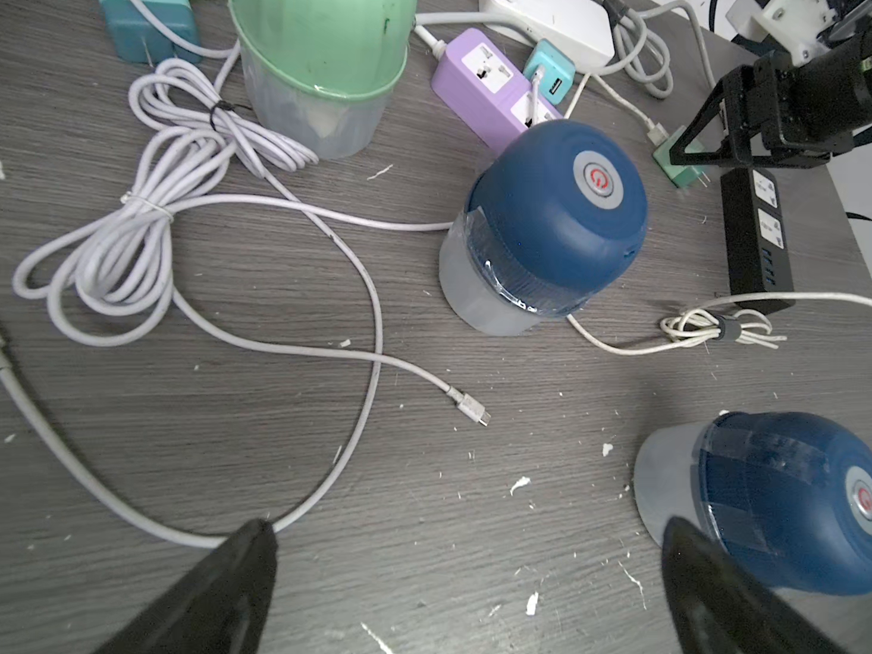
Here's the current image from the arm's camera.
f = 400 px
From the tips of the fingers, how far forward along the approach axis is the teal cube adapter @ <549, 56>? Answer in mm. 325 mm
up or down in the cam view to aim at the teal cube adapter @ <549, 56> Up
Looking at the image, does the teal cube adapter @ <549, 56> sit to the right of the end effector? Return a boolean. True
